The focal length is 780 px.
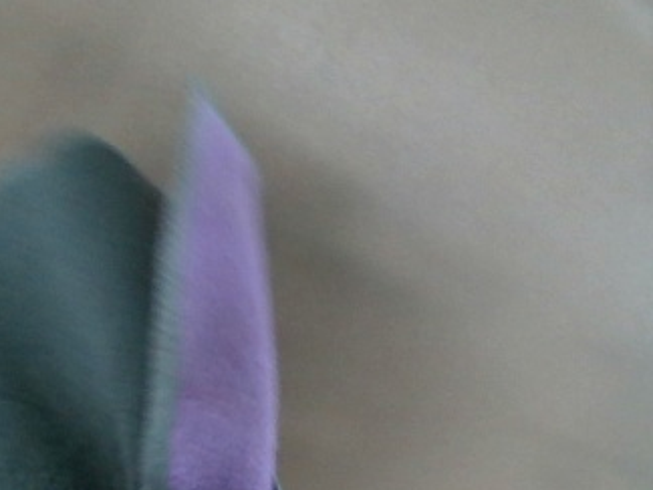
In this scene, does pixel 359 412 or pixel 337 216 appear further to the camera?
pixel 359 412

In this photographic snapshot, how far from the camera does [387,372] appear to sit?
0.599 m

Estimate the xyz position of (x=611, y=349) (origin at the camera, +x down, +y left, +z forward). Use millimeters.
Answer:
(94, -254, 705)

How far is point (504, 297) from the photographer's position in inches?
24.45

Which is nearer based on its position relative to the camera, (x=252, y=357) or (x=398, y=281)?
(x=252, y=357)

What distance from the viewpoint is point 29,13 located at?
1.287 ft

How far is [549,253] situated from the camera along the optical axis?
0.622m

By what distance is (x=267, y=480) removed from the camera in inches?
6.93

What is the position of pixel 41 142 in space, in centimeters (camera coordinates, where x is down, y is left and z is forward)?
(-5.6, 15.5, 42.1)

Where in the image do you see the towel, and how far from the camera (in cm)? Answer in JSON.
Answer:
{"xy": [41, 355], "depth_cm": 22.7}

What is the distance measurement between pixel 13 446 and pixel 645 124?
538 millimetres

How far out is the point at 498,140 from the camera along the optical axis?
555mm

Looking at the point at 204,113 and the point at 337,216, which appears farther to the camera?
the point at 337,216

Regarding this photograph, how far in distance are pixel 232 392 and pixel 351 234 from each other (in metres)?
0.352

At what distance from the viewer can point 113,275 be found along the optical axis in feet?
0.765

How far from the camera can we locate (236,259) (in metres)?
0.217

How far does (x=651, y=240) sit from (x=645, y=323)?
8.7 centimetres
